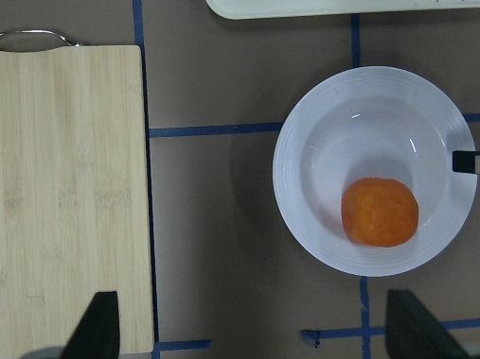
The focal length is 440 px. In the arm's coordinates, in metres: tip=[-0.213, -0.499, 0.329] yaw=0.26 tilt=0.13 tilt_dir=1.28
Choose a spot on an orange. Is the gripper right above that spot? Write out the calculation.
Orange: at (379, 207)
Spot straight below the gripper: (208, 196)
Error right in the image ≈ 0.164 m
Error up in the image ≈ -0.007 m
Image right, in the arm's axes = (cos(yaw), sin(yaw)) = (cos(0.26), sin(0.26)) = (0.966, 0.257)
Image up, in the arm's axes = (-sin(yaw), cos(yaw)) = (-0.257, 0.966)
Move = error right × image right + error up × image up = 0.164 × (0.966, 0.257) + (-0.007) × (-0.257, 0.966) = (0.160, 0.035) m
Goal = tip + move = (-0.213, -0.499) + (0.160, 0.035) = (-0.053, -0.464) m
Length of the move = √(0.160² + 0.035²) = 0.164 m
Lined up (within 0.02 m)? 0.164 ≥ 0.02, so no
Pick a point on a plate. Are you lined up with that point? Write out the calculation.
Plate: at (373, 120)
Spot straight below the gripper: (208, 196)
Error right in the image ≈ 0.184 m
Error up in the image ≈ 0.080 m
Image right, in the arm's axes = (cos(yaw), sin(yaw)) = (cos(0.26), sin(0.26)) = (0.966, 0.257)
Image up, in the arm's axes = (-sin(yaw), cos(yaw)) = (-0.257, 0.966)
Move = error right × image right + error up × image up = 0.184 × (0.966, 0.257) + 0.080 × (-0.257, 0.966) = (0.157, 0.125) m
Goal = tip + move = (-0.213, -0.499) + (0.157, 0.125) = (-0.056, -0.374) m
Length of the move = √(0.157² + 0.125²) = 0.201 m
Lined up (within 0.02 m)? 0.201 ≥ 0.02, so no
